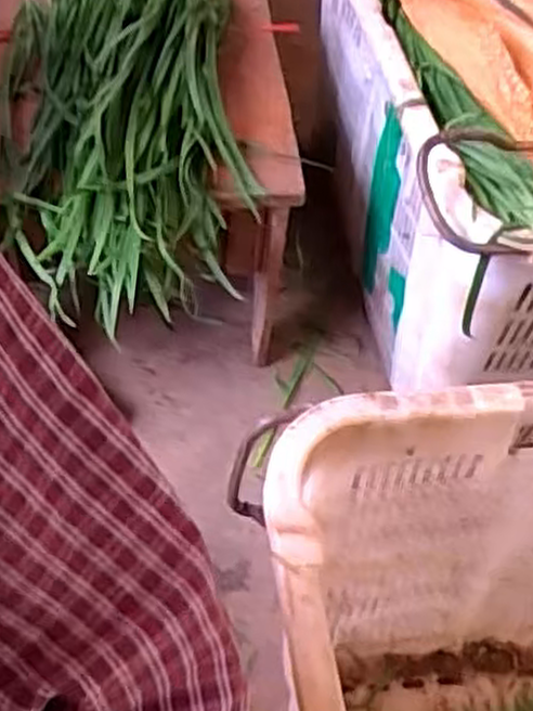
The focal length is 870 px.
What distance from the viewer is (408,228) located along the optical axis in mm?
866

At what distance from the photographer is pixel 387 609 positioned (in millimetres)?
796

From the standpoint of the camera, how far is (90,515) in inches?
11.40

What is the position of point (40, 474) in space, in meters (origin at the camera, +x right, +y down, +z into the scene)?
(-0.072, 0.038, 0.271)

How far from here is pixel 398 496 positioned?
0.65 m

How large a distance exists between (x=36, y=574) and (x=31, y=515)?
0.02 meters

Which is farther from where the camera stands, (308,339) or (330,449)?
(308,339)

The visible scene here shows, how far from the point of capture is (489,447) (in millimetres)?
628

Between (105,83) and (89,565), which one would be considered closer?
(89,565)

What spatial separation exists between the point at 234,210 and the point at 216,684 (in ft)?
2.03

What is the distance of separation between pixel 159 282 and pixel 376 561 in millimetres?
325

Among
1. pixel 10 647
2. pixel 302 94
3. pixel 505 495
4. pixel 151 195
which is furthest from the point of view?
pixel 302 94

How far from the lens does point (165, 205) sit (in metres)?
0.81

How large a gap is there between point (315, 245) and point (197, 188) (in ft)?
1.50

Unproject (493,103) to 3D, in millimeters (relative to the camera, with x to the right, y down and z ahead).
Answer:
(202, -224, 793)

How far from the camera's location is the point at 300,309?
113.8 cm

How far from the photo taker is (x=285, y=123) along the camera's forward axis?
92.2cm

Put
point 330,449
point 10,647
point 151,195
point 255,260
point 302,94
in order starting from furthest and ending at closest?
point 302,94, point 255,260, point 151,195, point 330,449, point 10,647

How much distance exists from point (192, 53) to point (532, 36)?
0.34m

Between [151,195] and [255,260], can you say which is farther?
[255,260]

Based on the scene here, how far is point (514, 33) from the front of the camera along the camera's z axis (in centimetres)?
84.1

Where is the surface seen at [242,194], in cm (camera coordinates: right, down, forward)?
(-2.4, -15.6, 85.0)

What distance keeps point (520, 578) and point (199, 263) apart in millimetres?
414
